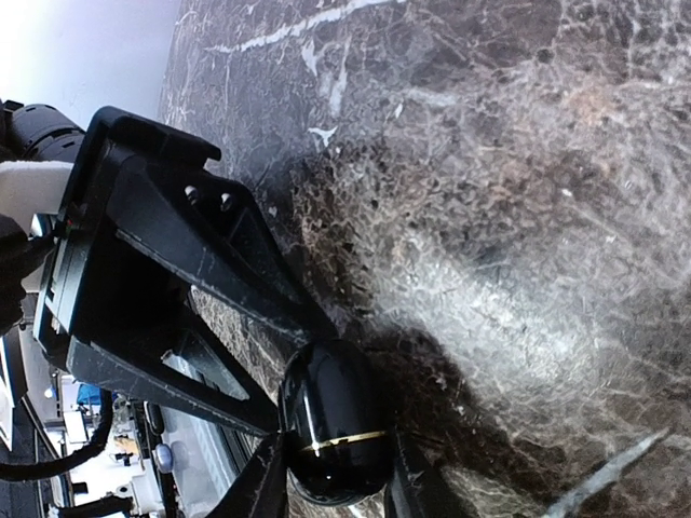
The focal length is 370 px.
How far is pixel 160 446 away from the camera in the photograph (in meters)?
0.512

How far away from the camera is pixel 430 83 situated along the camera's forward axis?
0.082 metres

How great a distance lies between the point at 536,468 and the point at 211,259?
0.095 m

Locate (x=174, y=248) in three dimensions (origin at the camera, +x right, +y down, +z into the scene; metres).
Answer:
(-0.045, -0.003, 0.097)

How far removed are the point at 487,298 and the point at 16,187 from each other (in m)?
0.137

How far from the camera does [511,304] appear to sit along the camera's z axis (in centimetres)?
6.8

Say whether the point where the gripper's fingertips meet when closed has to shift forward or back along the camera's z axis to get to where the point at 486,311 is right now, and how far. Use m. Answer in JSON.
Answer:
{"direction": "back", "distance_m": 0.020}

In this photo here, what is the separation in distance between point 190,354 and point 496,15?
0.160m

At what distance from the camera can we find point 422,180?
87 mm

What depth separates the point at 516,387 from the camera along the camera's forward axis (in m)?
0.067

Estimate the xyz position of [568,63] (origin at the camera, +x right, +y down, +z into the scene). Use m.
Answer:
(0.044, -0.037, 0.053)

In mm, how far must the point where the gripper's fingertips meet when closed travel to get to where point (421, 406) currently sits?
27

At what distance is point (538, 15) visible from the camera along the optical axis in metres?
0.056

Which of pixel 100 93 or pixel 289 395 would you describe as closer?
pixel 289 395

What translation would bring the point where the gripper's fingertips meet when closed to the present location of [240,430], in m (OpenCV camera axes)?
(-0.032, 0.005, 0.019)

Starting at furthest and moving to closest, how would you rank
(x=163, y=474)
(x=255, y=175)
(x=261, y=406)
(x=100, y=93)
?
(x=163, y=474), (x=100, y=93), (x=255, y=175), (x=261, y=406)

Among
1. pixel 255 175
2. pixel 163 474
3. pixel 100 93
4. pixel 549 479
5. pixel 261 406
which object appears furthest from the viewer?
pixel 163 474

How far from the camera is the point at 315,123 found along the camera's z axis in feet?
0.411

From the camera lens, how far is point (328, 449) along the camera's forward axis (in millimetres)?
80

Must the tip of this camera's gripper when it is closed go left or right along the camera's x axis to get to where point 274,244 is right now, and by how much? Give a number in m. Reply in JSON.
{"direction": "left", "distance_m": 0.022}

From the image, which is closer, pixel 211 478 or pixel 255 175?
pixel 255 175

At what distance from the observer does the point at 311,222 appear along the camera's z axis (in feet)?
0.424

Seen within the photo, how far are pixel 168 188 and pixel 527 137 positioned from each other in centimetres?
9.3

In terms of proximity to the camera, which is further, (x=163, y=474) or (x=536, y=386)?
(x=163, y=474)

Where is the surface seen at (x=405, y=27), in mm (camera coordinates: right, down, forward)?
(19, -64, 87)

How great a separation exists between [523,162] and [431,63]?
0.037 meters

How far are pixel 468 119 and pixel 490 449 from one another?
74 mm
